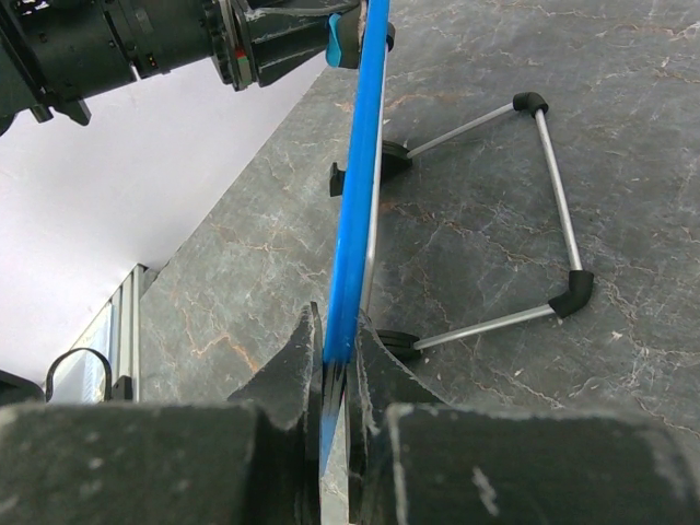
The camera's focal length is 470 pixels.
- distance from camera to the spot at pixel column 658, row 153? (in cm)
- About 23.6 centimeters.
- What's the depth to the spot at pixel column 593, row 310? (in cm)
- About 22.4 centimeters.
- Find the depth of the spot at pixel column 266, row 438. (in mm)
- About 35 millimeters.
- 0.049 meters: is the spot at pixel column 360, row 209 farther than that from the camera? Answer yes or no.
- Yes.
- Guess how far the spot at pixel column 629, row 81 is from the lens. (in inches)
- About 10.5 inches.
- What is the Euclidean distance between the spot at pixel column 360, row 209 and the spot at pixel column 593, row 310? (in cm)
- About 16.8 centimeters.
